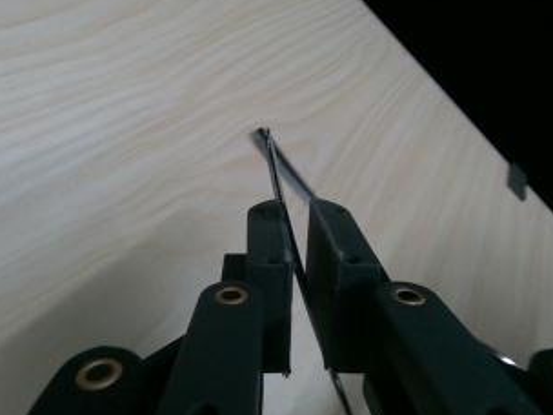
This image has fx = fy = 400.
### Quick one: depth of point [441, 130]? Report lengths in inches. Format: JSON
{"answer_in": 13.1}

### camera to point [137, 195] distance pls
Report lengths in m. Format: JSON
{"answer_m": 0.147}

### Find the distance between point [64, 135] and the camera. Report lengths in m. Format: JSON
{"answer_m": 0.142}

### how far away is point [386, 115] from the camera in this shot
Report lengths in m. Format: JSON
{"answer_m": 0.292}

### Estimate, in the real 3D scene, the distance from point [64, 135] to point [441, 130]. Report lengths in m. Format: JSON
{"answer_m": 0.290}

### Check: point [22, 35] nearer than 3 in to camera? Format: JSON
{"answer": false}

